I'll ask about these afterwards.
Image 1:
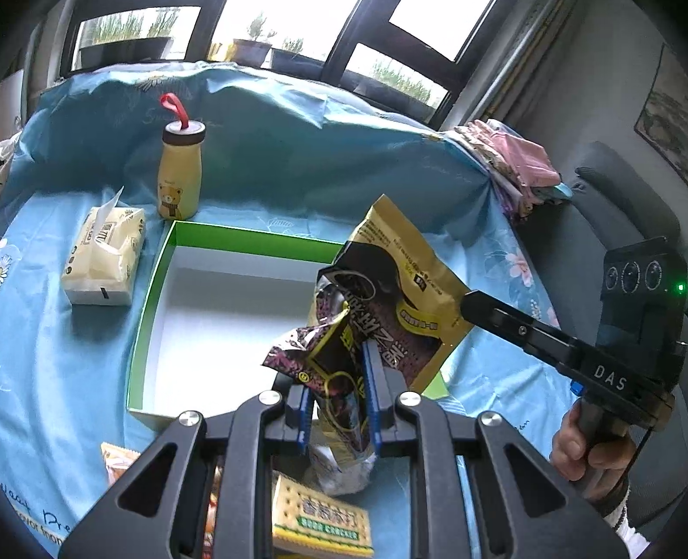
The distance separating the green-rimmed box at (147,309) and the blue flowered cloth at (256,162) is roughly 33.1 centimeters.
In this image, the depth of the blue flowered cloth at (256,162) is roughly 41.4 centimeters.
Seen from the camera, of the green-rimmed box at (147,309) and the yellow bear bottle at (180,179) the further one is the yellow bear bottle.
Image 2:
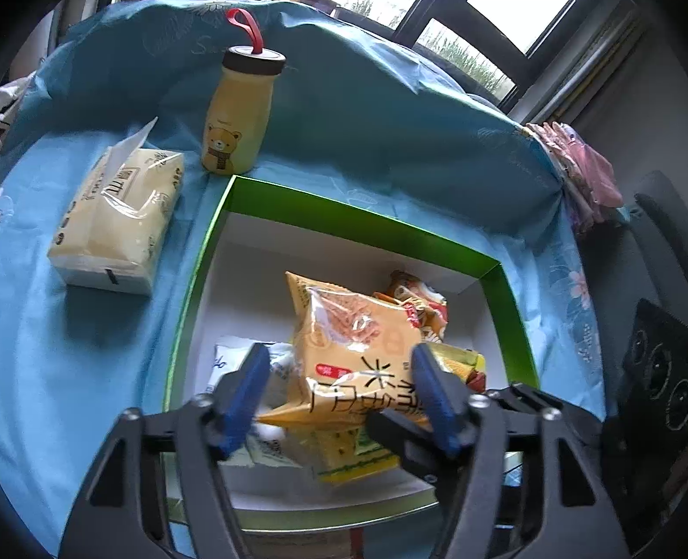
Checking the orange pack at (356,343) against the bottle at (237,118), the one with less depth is the orange pack.
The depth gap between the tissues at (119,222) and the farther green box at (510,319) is 10.5 centimeters.
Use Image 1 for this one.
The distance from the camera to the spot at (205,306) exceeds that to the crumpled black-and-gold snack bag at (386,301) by 14.3 centimeters.
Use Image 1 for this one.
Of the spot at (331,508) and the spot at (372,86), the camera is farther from the spot at (372,86).
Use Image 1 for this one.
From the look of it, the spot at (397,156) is 52.0 centimeters from the camera.
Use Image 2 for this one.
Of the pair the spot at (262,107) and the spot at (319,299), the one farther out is the spot at (262,107).
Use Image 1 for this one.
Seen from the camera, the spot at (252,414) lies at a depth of 6.8 centimeters.
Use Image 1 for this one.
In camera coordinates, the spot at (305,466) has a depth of 19.7 centimeters.
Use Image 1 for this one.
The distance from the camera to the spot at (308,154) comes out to 44.4 centimeters.
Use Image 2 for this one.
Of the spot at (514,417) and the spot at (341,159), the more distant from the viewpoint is the spot at (341,159).
